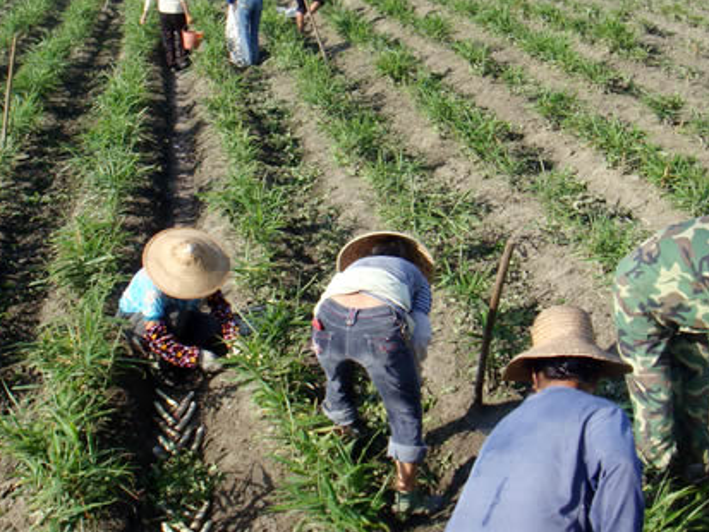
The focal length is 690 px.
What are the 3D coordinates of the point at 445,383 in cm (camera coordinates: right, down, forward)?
(52, 67, 397)

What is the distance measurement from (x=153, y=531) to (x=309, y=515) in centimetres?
80

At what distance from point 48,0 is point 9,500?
40.8ft

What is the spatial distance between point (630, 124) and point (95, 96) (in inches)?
248

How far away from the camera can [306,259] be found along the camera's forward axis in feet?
16.7

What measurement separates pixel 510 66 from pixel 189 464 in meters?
6.04

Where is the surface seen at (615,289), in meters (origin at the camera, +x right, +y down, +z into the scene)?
(1.15, 0.10, 3.06)

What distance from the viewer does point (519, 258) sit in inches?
193

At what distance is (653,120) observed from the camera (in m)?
6.37

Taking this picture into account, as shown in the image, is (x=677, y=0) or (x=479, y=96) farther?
(x=677, y=0)

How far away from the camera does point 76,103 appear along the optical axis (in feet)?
27.6

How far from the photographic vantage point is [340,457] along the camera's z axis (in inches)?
128

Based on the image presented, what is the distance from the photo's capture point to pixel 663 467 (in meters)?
3.15

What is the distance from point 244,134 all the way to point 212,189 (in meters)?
0.66

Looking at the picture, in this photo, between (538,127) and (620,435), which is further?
(538,127)

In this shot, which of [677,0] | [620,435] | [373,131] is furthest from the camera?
[677,0]

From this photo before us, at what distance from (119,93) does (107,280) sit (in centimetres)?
351

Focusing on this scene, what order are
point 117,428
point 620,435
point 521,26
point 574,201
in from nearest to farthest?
point 620,435, point 117,428, point 574,201, point 521,26

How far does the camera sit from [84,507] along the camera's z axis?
2.98 m

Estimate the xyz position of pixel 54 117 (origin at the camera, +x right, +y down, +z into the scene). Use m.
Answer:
(-3.46, -1.71, 7.90)

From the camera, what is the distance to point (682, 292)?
275 cm

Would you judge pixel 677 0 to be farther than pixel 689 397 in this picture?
Yes

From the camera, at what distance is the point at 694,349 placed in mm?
2998
